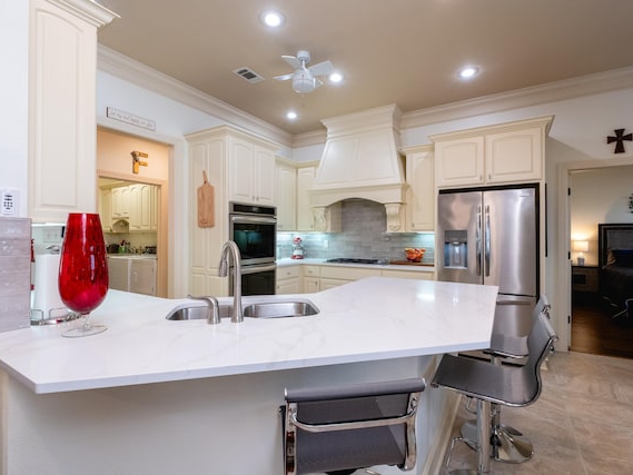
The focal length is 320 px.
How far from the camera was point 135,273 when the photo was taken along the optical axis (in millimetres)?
5101

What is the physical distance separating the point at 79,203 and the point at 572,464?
9.61ft

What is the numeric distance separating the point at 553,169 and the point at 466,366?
2.96 metres

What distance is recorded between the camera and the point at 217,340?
1.06 metres

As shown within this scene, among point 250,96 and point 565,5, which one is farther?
point 250,96

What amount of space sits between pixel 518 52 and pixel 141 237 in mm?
6213

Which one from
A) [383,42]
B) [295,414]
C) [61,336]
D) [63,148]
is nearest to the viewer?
[295,414]

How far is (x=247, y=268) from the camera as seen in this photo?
3.54 m

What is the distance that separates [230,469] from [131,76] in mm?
3430

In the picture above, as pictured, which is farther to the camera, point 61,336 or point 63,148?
point 63,148

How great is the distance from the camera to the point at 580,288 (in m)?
5.94

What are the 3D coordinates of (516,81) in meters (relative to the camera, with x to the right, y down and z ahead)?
(2.13, -1.65, 3.31)

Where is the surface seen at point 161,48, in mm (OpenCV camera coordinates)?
(-1357, -1667, 2845)

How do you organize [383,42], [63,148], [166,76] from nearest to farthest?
[63,148] → [383,42] → [166,76]

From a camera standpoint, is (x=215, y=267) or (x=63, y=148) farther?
(x=215, y=267)

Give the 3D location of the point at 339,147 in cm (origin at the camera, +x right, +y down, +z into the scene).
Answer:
(33, -125, 440)

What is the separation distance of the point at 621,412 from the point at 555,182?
225cm

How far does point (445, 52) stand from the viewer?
2.81 meters

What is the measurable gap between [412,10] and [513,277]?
2.51m

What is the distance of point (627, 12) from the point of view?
2253 millimetres

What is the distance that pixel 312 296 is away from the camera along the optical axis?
1.85 meters

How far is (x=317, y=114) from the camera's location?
4290mm

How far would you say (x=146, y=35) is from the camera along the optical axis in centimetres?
266
